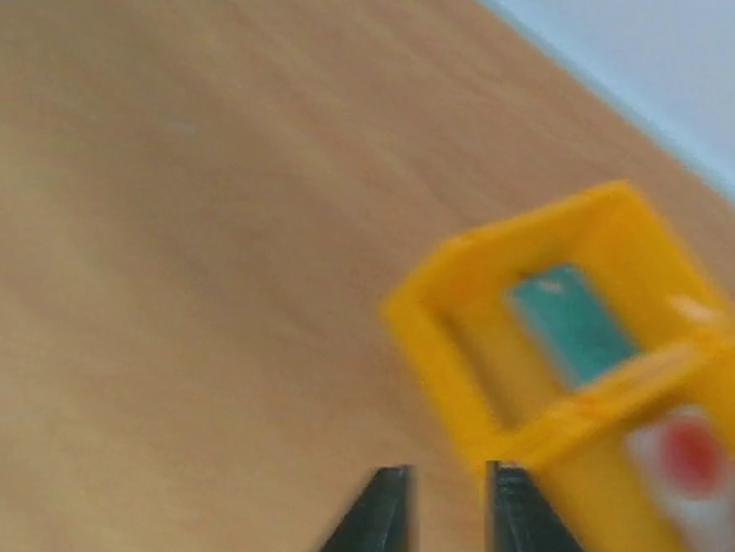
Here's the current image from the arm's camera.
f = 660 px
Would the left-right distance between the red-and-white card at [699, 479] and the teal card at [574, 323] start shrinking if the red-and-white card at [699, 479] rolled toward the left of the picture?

yes

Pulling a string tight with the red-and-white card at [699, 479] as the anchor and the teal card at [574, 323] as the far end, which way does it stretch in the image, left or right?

left

